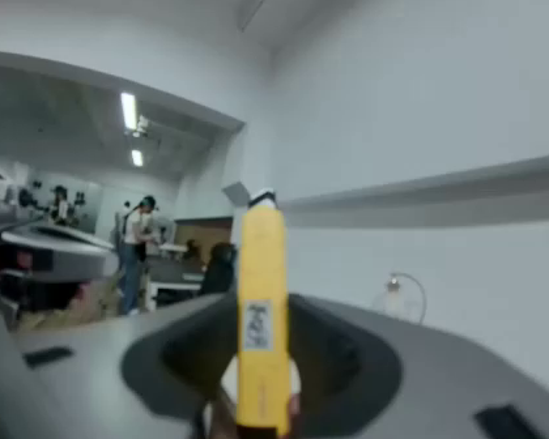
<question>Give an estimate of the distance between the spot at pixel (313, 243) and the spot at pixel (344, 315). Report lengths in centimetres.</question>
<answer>111.2</answer>
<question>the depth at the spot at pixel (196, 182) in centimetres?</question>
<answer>417.2</answer>
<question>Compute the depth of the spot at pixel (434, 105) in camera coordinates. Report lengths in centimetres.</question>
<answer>50.4</answer>
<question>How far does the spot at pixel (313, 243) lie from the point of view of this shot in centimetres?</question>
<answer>117.5</answer>
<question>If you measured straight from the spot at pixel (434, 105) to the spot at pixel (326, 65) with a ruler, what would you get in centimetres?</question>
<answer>80.6</answer>
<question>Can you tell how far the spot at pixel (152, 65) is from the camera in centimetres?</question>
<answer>100.4</answer>
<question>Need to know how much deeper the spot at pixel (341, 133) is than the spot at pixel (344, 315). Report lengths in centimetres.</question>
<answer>78.6</answer>
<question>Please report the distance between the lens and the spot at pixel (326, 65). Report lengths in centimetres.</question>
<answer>101.3</answer>
